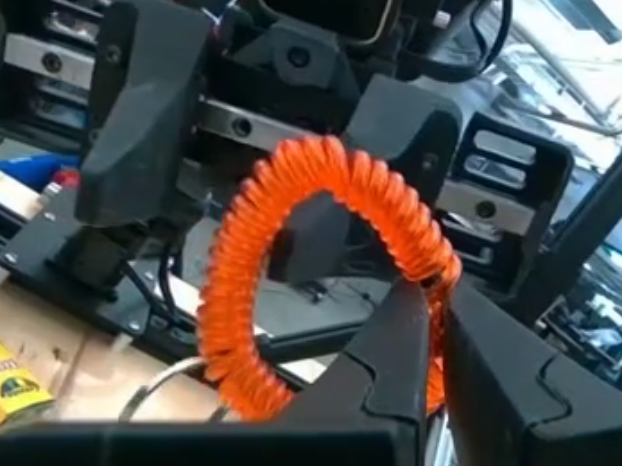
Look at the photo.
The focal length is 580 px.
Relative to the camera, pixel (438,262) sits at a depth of 3.9 inches.
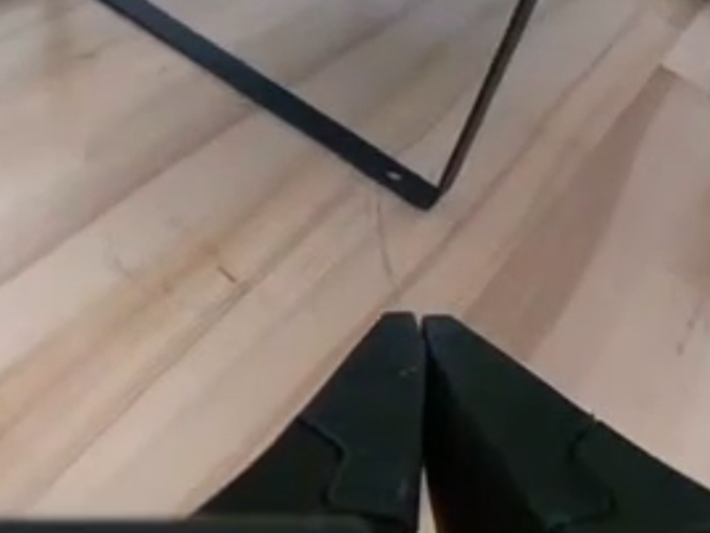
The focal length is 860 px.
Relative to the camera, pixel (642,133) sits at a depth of 16.1 inches.
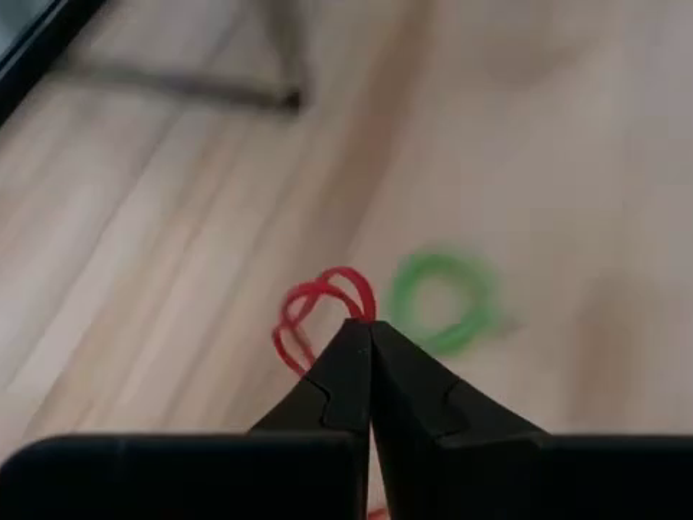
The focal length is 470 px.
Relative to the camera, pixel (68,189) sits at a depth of 11.1 inches.
